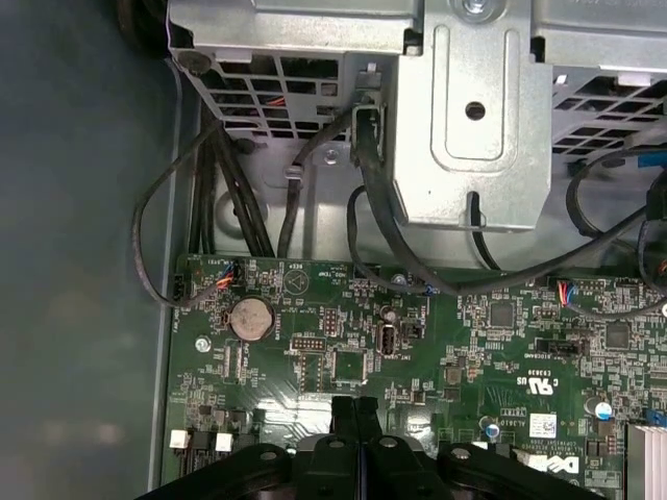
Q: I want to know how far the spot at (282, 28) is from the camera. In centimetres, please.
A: The camera is 13.0 cm from the spot at (282, 28).
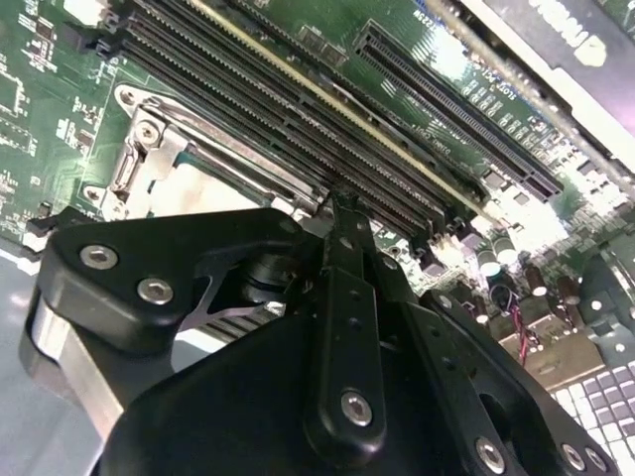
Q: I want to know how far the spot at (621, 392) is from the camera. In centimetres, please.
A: The camera is 15.0 cm from the spot at (621, 392).
